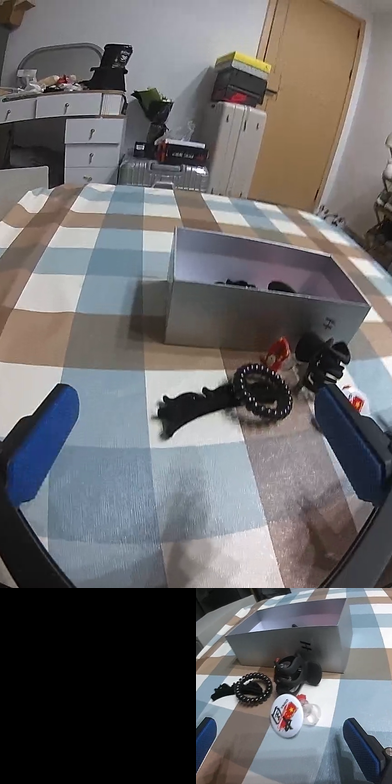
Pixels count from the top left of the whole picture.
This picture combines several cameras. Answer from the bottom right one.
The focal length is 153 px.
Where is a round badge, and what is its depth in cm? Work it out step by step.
Position in the image: (287, 715)
Endpoints: (287, 693), (287, 738)
Span in the image = 738 - 693 = 45 px
Real span ≈ 4.4 cm
Depth = focal length * real span / span in the image = 153 * 4.4 / 45 = 15.0 cm
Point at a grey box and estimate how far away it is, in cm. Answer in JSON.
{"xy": [294, 644], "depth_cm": 17.9}
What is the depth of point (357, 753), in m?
0.08
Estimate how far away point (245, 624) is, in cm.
26.9
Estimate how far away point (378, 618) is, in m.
0.24
